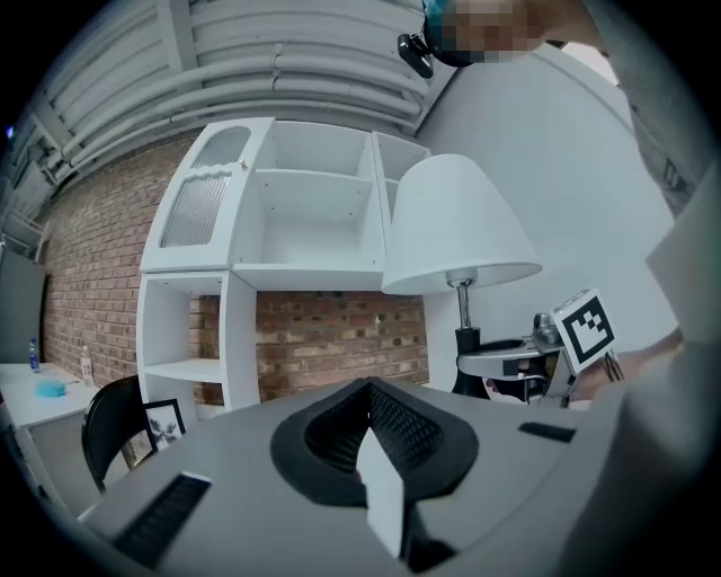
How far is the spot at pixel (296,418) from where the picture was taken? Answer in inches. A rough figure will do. 2
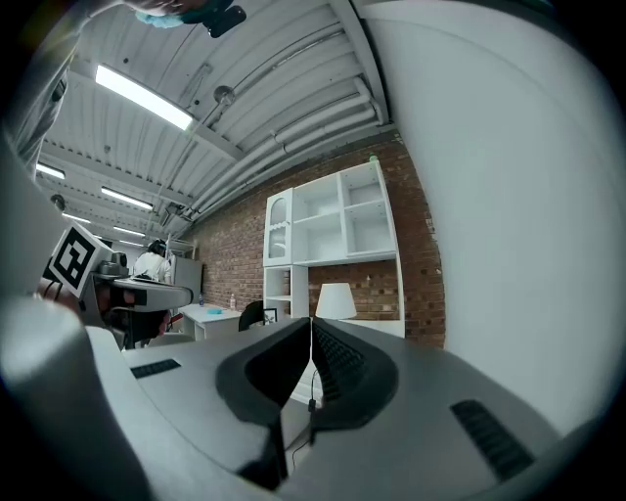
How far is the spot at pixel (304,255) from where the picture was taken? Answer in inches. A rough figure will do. 47
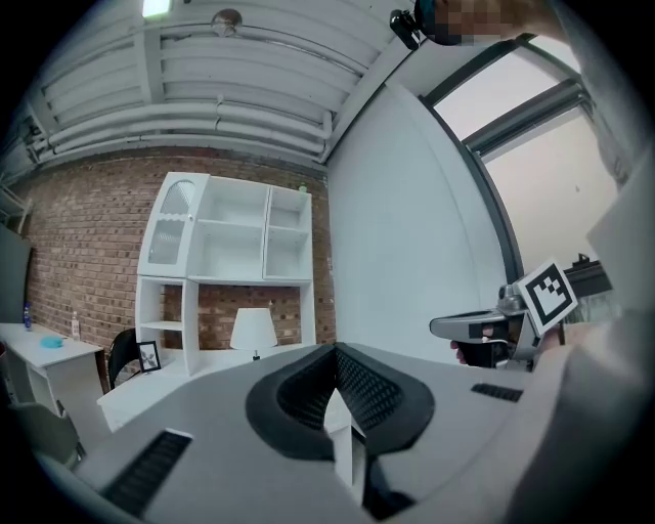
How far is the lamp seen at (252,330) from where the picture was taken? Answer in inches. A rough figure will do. 23
